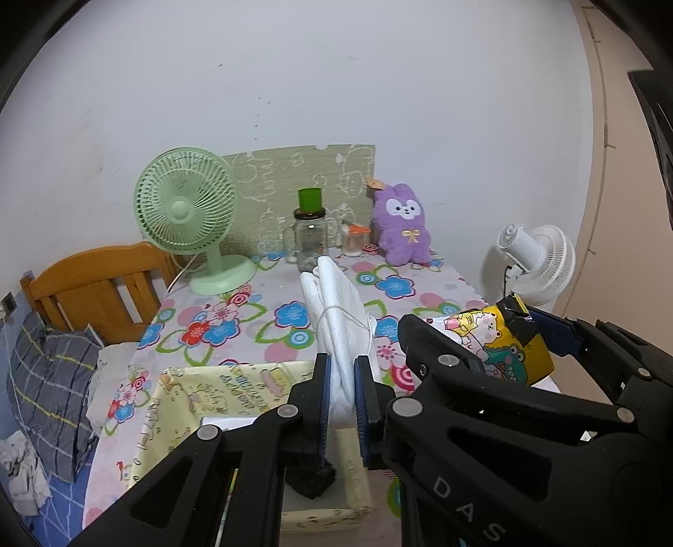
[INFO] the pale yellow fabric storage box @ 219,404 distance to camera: 256 mm
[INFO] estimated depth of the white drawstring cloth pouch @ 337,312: 121 mm
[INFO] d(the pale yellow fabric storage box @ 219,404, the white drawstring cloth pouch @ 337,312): 226 mm
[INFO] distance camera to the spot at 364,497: 137 mm
